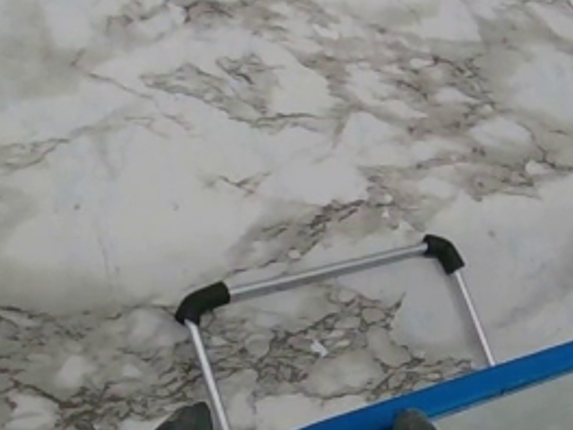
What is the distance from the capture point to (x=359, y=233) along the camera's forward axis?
0.43 metres

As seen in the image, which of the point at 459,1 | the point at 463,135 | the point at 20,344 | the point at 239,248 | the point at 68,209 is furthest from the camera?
the point at 459,1

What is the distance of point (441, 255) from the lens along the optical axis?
1.439 feet

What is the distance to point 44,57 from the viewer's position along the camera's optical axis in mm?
403

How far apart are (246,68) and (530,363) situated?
0.30m

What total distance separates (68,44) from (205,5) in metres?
0.08

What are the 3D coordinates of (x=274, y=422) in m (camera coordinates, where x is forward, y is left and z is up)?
(0.371, 0.005, -0.092)

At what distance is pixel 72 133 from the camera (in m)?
0.39

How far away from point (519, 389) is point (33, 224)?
253 millimetres

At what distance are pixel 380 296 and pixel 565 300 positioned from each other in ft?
0.39

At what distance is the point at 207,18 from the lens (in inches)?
17.62

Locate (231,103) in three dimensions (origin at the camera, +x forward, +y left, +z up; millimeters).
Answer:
(432, 27, 54)

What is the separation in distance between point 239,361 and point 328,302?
5.5cm

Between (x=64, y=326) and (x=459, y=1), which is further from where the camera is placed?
(x=459, y=1)

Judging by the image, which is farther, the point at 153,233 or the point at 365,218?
the point at 365,218

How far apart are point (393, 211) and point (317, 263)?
0.186 feet

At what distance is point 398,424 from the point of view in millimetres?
134

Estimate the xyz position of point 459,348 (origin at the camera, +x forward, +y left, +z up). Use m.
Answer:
(0.425, -0.088, -0.068)

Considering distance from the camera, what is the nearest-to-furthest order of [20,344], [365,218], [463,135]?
[20,344] < [365,218] < [463,135]

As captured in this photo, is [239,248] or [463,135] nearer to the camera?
[239,248]

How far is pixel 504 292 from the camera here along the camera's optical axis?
0.45 meters

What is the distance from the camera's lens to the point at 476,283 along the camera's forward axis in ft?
1.46

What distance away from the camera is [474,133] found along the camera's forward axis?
1.602ft
